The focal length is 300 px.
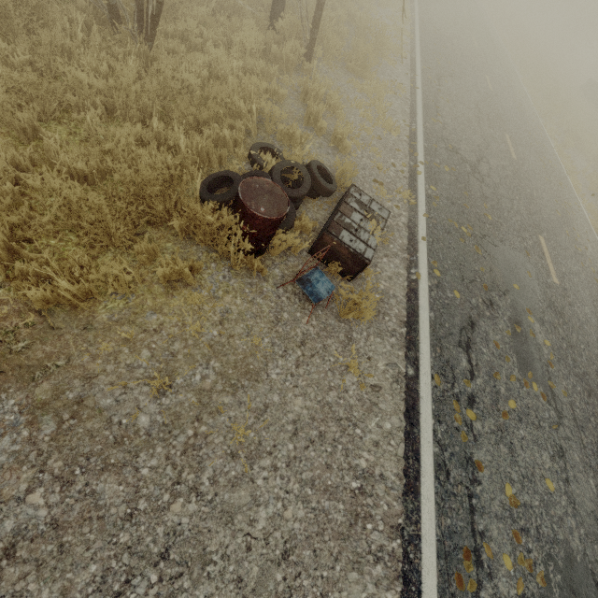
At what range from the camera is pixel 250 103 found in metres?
4.91

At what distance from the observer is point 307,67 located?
21.9ft

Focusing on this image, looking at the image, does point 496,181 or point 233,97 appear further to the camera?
point 496,181

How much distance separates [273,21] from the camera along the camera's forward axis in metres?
6.81

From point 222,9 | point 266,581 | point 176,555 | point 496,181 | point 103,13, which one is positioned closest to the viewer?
point 176,555

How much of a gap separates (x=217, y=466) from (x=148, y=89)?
15.9 feet

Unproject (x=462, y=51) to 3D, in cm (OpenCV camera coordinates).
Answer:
(719, -1083, 1310)

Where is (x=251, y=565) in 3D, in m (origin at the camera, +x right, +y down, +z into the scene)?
(-0.39, 2.23, 2.49)

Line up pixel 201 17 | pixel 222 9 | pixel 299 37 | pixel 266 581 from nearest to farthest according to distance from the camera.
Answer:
pixel 266 581 < pixel 201 17 < pixel 222 9 < pixel 299 37

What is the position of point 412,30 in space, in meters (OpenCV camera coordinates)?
(4.52, -10.70, 11.91)

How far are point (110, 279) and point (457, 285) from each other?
5085 mm

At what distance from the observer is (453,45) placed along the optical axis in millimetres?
12992

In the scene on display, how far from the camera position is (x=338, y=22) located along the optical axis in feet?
27.3

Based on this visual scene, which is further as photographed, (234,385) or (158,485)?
(234,385)

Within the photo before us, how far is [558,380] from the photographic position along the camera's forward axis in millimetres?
5008

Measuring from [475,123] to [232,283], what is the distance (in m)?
10.0

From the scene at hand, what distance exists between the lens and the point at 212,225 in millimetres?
3375

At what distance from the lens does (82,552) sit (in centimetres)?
214

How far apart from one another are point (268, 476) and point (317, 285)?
2.06 meters

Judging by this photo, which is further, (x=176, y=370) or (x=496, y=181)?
(x=496, y=181)

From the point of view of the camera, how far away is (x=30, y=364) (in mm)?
2600

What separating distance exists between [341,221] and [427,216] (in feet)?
8.56

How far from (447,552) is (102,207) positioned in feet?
16.2
